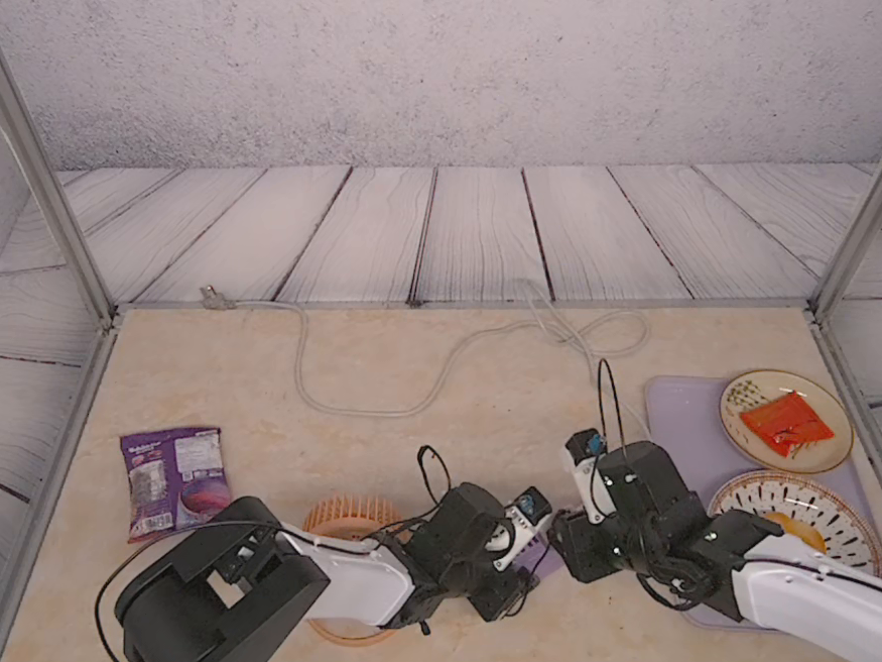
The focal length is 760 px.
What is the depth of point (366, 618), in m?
0.662
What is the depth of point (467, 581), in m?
0.800
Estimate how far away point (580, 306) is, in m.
1.261
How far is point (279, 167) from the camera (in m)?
1.079
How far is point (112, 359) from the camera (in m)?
1.178
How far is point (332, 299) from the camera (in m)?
1.267
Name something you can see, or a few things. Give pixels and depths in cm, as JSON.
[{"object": "red snack packet", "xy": [786, 422], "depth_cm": 105.2}, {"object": "beige plate with red packet", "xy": [784, 418], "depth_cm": 106.4}]
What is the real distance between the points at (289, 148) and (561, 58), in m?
0.384
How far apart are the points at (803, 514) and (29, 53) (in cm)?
113.6
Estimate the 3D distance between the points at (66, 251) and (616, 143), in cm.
82.3
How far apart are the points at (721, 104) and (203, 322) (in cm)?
82.8
